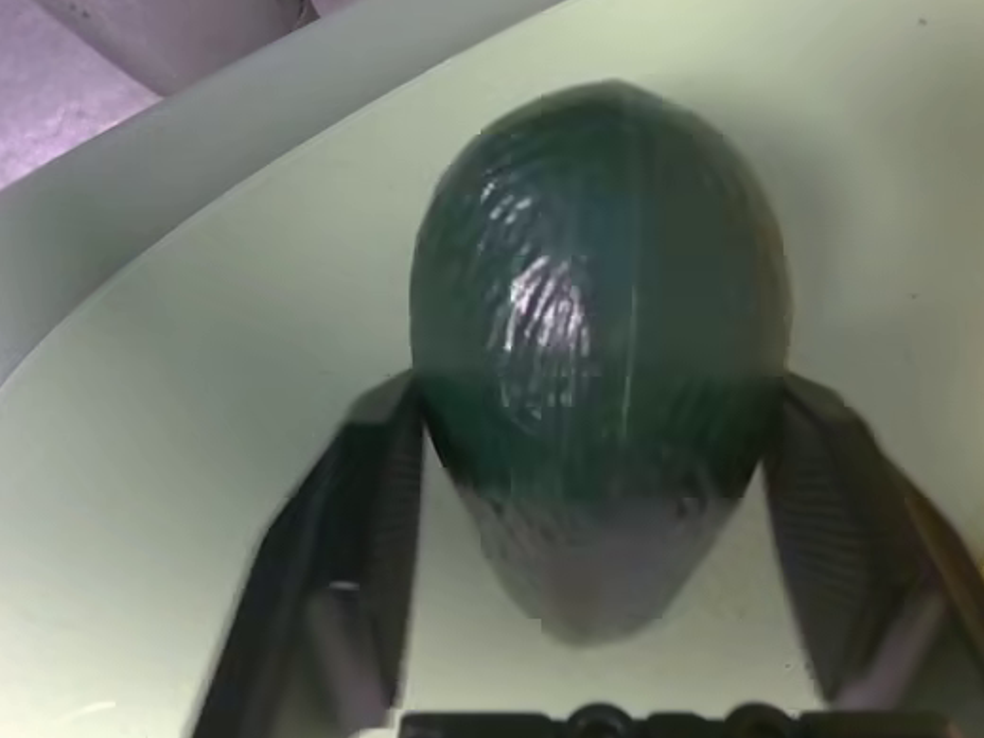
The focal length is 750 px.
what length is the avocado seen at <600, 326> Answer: ~7.9 cm
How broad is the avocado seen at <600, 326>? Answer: ~5.4 cm
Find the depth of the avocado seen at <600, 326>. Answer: ~9.4 cm
